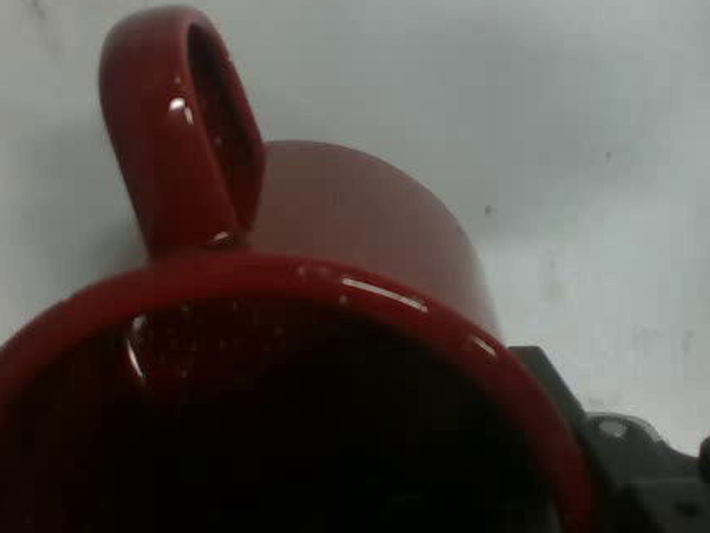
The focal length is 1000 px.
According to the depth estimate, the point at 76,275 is 10.0 inches from the camera.
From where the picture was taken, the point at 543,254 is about 9.6 inches away.
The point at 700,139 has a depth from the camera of 9.2 inches.
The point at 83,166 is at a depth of 9.7 inches.
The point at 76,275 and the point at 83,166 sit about 1.1 inches from each other.
